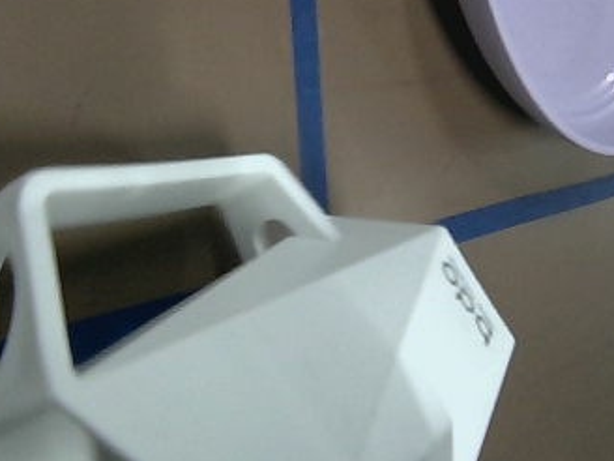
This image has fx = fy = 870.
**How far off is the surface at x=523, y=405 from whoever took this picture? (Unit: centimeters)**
The surface at x=523, y=405 sits about 32.5 centimeters away.

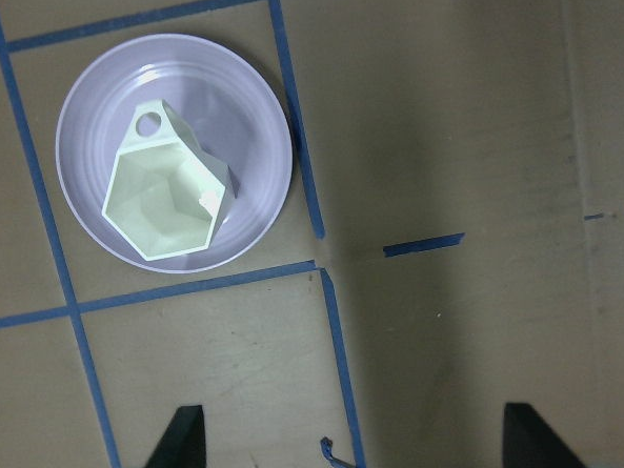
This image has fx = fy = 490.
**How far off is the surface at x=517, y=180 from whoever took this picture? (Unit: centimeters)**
The surface at x=517, y=180 sits about 42.9 centimeters away.

